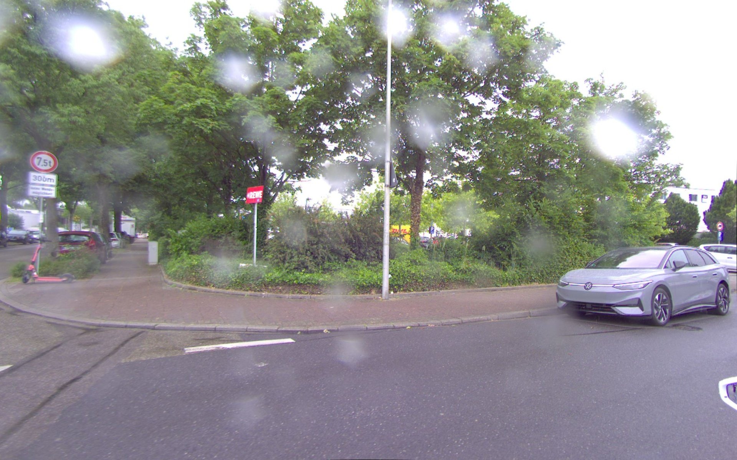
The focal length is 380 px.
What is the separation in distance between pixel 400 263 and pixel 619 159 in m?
10.3

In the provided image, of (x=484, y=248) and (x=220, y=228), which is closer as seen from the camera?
(x=484, y=248)

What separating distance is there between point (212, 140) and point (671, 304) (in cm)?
1347

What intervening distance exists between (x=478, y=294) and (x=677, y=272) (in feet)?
13.4

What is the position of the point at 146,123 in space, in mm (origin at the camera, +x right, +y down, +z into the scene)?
(-6031, -2835, 10160)

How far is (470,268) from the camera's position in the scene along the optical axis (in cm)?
1095

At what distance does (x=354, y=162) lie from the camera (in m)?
15.5

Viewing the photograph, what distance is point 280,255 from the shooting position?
397 inches

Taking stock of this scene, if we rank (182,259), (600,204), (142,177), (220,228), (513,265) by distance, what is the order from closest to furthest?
(182,259), (513,265), (220,228), (600,204), (142,177)

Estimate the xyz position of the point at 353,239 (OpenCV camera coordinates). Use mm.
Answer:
(-537, 206, 11394)

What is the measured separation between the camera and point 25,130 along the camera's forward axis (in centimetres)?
1297

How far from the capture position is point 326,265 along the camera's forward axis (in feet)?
32.8

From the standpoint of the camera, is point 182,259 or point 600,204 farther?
point 600,204

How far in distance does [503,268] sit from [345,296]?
5558 millimetres

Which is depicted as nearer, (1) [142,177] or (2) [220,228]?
(2) [220,228]

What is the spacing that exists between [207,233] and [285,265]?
584 centimetres

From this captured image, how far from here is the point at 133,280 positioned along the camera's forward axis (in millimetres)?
10132

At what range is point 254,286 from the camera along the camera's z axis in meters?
9.01

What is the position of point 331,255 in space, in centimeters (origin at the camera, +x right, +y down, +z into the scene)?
(-110, 60, 1043)

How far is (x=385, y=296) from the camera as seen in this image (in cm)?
896

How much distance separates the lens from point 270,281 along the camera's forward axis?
896 cm

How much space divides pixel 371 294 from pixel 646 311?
553 centimetres

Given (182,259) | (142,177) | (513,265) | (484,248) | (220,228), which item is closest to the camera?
(182,259)
